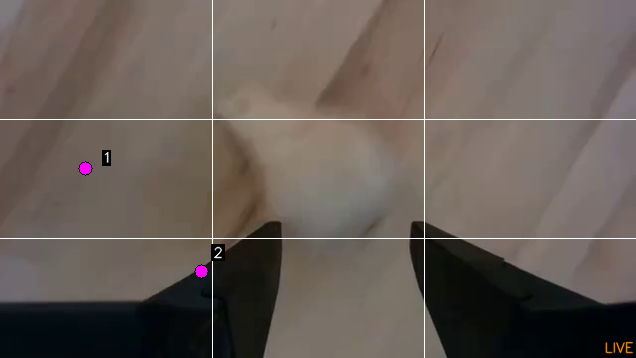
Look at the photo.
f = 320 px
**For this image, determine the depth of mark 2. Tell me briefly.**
Somewhere near 70 mm.

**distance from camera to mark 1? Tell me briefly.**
Maybe 109 mm.

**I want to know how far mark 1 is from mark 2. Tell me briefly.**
About 71 mm apart.

